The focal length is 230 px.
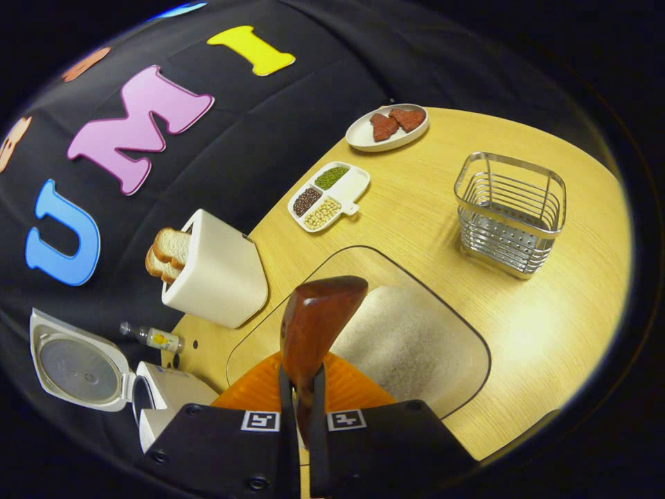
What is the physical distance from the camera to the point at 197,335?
0.435 meters

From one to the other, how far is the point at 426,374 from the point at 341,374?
0.124 meters

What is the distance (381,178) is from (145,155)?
1.780 ft

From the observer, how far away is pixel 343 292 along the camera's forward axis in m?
0.086

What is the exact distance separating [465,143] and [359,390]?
413mm

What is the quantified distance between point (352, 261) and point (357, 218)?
3.35 inches

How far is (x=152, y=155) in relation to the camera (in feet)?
1.148

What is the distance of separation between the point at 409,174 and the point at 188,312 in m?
0.444

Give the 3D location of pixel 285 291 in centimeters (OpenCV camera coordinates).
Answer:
(-7.8, 7.9, 35.3)

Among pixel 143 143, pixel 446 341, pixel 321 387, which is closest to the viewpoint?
pixel 321 387

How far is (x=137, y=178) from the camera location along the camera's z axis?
0.349 m

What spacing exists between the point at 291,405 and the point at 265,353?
270mm

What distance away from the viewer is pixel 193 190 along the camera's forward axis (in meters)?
0.459

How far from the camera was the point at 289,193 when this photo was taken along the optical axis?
1.690 ft

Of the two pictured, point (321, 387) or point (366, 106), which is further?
point (366, 106)

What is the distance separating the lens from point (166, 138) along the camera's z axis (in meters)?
0.351

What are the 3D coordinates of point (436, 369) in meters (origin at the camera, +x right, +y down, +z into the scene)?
(0.105, 0.127, 0.163)

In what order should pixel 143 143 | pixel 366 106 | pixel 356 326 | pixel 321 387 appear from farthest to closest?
1. pixel 366 106
2. pixel 143 143
3. pixel 356 326
4. pixel 321 387

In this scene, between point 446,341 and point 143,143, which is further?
point 143,143

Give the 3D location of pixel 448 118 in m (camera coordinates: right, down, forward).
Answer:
(0.259, -0.309, 0.331)

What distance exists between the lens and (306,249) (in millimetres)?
377

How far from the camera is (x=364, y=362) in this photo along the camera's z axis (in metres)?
0.206

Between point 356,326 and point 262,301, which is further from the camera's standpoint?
point 262,301
